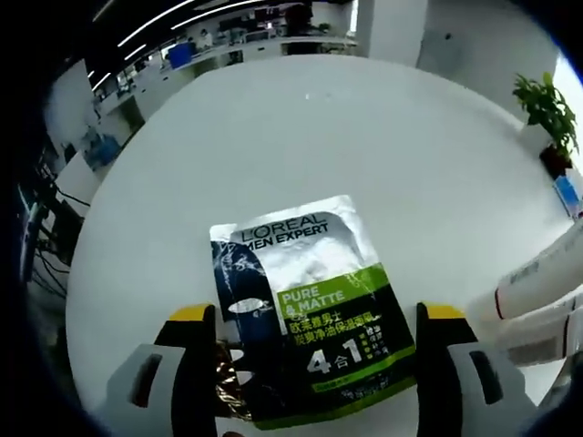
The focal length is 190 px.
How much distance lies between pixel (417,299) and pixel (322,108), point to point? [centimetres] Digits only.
27.4

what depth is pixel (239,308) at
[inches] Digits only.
4.4

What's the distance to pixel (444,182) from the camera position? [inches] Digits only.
6.9

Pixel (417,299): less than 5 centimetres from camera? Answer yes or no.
No

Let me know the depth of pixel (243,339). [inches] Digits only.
4.0

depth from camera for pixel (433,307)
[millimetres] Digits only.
87

